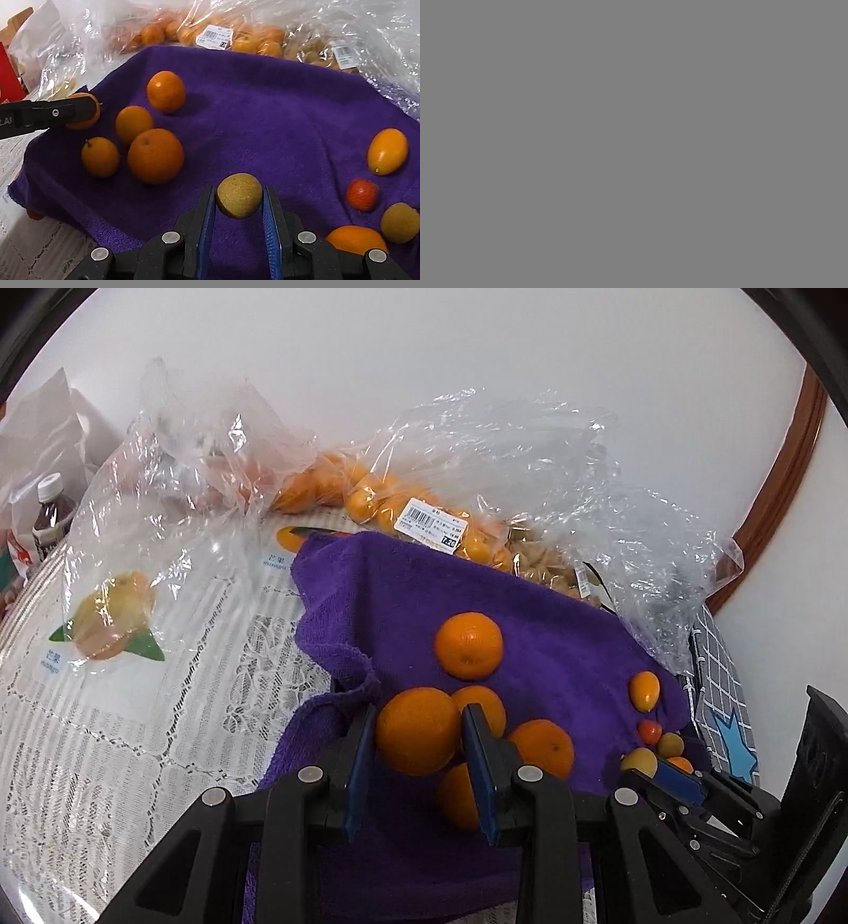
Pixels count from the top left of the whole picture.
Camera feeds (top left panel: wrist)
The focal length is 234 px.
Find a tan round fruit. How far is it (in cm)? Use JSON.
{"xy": [239, 195], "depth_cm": 10.8}
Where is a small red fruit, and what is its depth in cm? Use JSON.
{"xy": [362, 194], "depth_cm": 13.2}
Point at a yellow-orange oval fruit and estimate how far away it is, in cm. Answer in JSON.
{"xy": [387, 151], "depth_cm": 14.9}
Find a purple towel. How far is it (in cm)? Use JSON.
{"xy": [273, 118], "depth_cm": 21.1}
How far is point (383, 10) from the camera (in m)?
0.200
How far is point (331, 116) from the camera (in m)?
0.210
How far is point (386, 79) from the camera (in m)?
0.189
